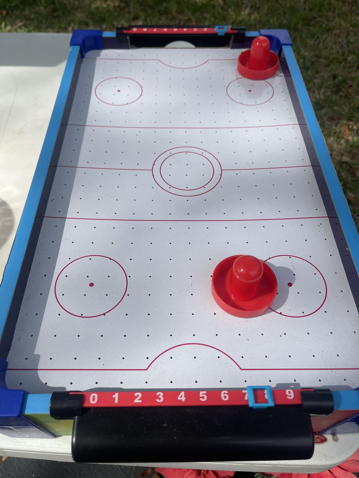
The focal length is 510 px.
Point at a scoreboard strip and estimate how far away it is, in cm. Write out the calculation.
Pixel: (186, 398)
Endpoints: (71, 392), (299, 396)
Span in the image = √((299 − 71)² + (396 − 392)²) = 228 px
Actual span ≈ 25.2 cm
Distance from the camera = focal length × actual span ÷ span in the image = 510 × 25.2 ÷ 228 = 56.4 cm
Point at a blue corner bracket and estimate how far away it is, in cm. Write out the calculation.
Pixel: (87, 40)
Endpoints: (70, 40), (102, 40)
Span in the image = 102 − 70 = 32 px
Actual span ≈ 5.8 cm
Distance from the camera = focal length × actual span ÷ span in the image = 510 × 5.8 ÷ 32 = 92.4 cm
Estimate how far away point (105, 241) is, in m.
0.69
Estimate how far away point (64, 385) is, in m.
0.59
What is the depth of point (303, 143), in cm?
80.0
